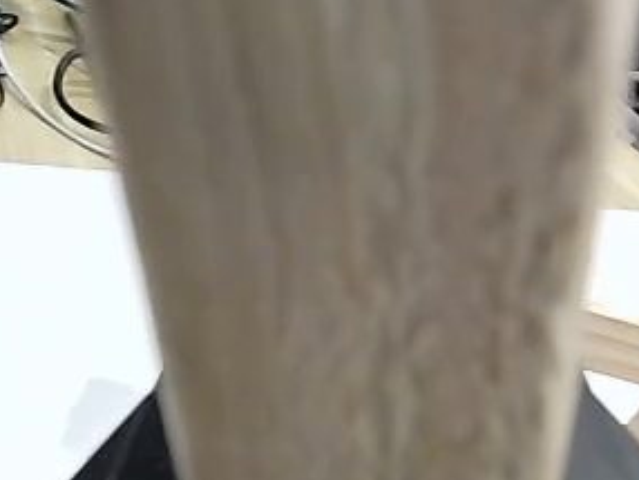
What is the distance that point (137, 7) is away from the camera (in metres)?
0.043

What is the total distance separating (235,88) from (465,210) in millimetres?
17

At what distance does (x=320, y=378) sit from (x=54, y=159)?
438 mm

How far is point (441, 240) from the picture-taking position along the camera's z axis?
0.046m

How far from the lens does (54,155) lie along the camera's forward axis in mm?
456

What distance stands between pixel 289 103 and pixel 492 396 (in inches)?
1.03

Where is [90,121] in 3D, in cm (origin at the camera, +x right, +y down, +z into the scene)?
(-15.7, -8.1, 49.4)

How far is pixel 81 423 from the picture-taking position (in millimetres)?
289

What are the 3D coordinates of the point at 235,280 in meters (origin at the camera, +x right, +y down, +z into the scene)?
(-0.006, 0.003, 0.048)

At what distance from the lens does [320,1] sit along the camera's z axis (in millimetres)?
42

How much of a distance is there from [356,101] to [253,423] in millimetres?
26

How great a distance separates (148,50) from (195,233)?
0.012 meters

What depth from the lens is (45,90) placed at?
508 mm

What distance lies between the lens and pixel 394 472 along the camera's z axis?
0.171 ft

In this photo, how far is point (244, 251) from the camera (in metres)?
0.048

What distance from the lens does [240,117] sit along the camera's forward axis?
44 mm

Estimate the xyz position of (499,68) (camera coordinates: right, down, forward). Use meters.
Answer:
(0.011, -0.011, 0.042)
